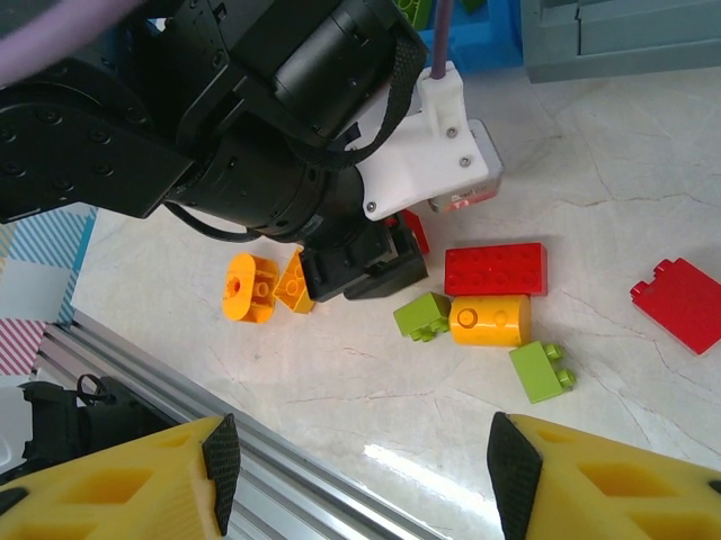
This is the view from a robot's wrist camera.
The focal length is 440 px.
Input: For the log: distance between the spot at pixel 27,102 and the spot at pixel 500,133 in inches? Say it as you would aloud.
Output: Eleven inches
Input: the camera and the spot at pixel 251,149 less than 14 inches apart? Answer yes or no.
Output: Yes
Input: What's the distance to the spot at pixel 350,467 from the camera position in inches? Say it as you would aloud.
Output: Thirteen inches
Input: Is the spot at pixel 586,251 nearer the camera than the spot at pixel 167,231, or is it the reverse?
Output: The spot at pixel 586,251
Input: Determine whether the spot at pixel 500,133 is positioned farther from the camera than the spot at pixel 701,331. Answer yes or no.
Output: Yes
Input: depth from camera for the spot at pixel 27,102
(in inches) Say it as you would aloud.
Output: Five inches
